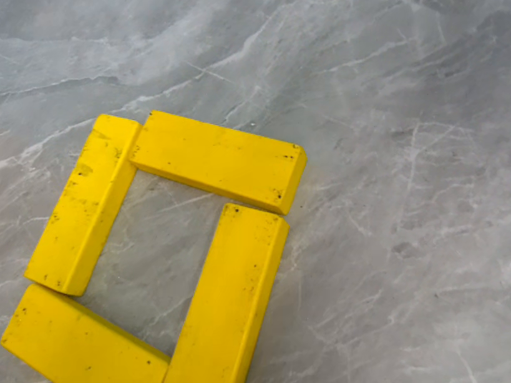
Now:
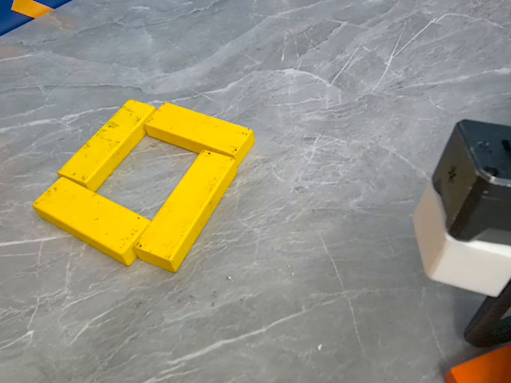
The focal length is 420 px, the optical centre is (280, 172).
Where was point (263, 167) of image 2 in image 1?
[331, 209]
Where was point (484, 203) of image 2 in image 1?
moved
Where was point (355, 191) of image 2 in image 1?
[508, 242]
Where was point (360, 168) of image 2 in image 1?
[509, 188]
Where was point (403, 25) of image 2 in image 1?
out of view
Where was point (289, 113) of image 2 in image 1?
[356, 82]
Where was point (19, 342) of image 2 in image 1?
out of view
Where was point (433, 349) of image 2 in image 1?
out of view
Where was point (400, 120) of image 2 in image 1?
out of view
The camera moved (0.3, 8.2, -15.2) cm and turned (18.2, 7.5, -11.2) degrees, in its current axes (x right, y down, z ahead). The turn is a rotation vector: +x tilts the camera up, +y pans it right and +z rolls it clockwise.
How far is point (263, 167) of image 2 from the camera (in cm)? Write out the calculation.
In image 1: (331, 209)
Lens distortion: small
Corrected for the turn = (331, 209) rotated by (-18.2, -7.5, 11.2) degrees = (255, 356)
Shift in y = 356 - 167 = 189 px
Pixels from centre = 356 - 172 = 184 px
Depth = (focal length * move down - pixels from centre * move ahead) / shift = (420 * 8.2 - 184 * (-15.2)) / 189 = (3444 - (-2796.8)) / 189 = 6240.8 / 189 = 33.0 cm
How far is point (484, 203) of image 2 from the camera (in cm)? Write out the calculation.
In image 1: it moved, so can't triangulate
Depth by eye ≈ 12.7 cm
